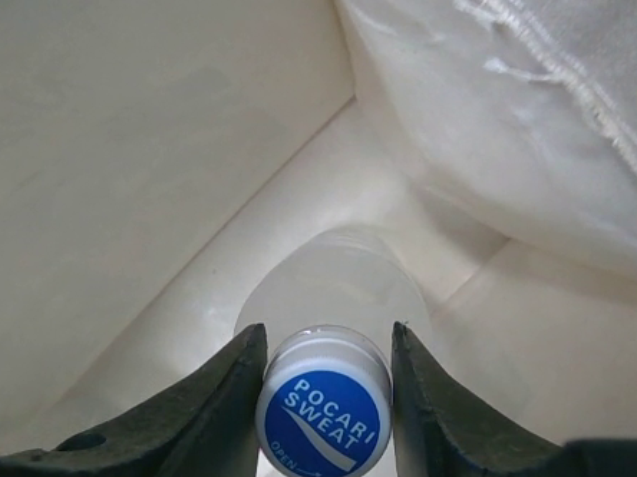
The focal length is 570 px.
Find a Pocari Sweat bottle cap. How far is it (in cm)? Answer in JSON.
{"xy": [323, 418], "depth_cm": 12.0}
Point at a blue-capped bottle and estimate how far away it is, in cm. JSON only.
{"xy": [329, 304], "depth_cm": 32.6}
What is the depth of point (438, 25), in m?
0.10
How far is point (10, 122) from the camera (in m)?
0.14
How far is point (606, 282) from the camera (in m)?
0.16
